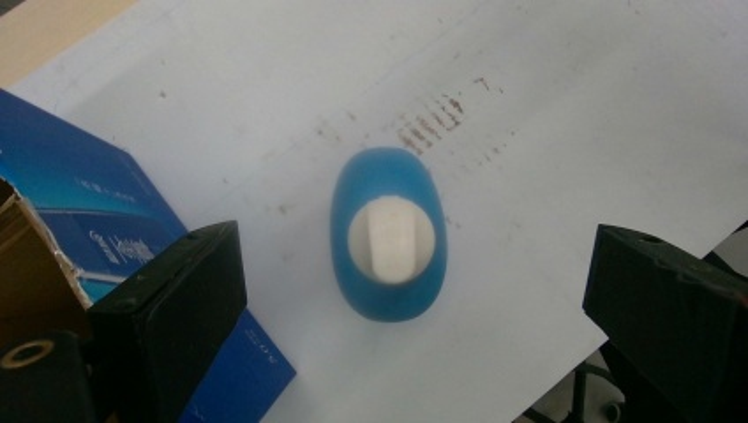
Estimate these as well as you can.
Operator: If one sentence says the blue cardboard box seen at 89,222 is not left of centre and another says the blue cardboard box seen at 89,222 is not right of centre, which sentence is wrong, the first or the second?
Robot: The first
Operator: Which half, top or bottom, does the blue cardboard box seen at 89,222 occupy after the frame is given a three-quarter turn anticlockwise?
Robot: Top
